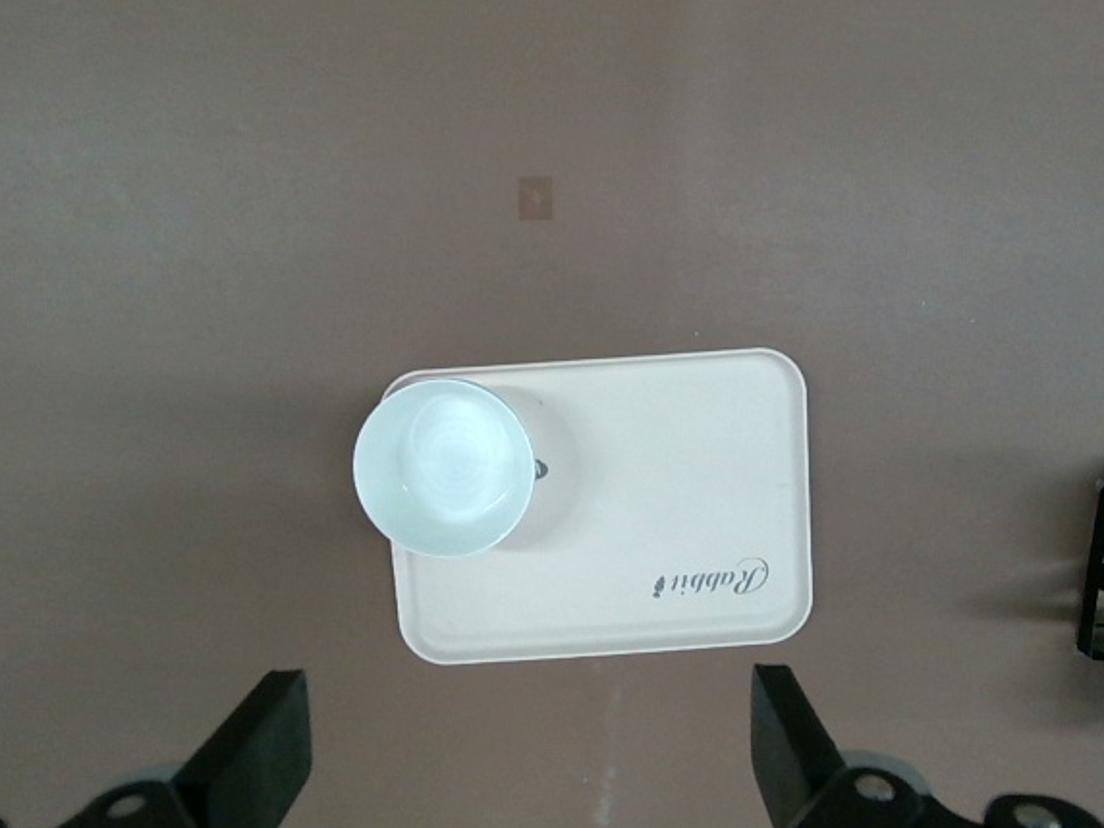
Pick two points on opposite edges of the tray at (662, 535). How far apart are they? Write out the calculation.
Actual size ≈ 21.8 cm
Edge pixels: (591, 361), (610, 652)
Size in the image = √((610 − 591)² + (652 − 361)²) = 292 px
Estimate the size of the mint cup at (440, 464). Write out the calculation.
Actual size ≈ 12.1 cm
Edge pixels: (379, 403), (509, 533)
Size in the image = √((509 − 379)² + (533 − 403)²) = 184 px
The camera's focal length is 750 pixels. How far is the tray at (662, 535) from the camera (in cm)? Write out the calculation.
Distance = focal length × actual size ÷ size in the image = 750 × 21.8 ÷ 292 = 56.0 cm
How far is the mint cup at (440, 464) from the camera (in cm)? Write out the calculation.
Distance = focal length × actual size ÷ size in the image = 750 × 12.1 ÷ 184 = 49.3 cm
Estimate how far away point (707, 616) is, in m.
0.557
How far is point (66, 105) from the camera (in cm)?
52.1
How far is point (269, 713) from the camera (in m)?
0.131
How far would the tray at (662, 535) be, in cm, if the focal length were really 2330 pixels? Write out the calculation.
Distance = focal length × actual size ÷ size in the image = 2330 × 21.8 ÷ 292 = 174.0 cm
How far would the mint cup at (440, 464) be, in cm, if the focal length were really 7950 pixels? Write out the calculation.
Distance = focal length × actual size ÷ size in the image = 7950 × 12.1 ÷ 184 = 522.8 cm
